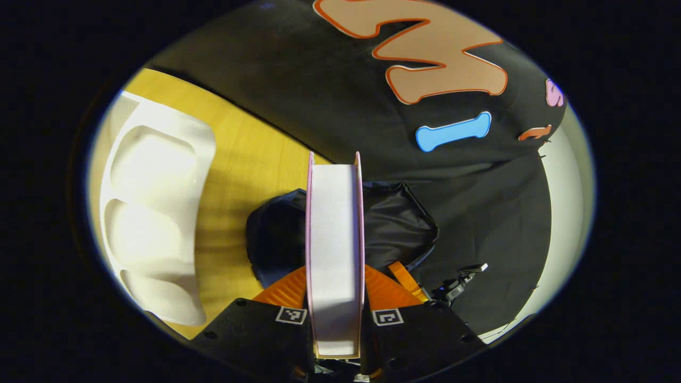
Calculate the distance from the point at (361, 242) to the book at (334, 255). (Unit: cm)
1.9 cm
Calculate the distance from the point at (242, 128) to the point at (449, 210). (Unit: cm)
108.4 cm
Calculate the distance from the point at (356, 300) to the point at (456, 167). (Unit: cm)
85.7 cm
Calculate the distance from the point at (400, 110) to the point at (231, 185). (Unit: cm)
42.3 cm
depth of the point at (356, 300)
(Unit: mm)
89 mm
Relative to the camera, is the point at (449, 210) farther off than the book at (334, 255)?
Yes
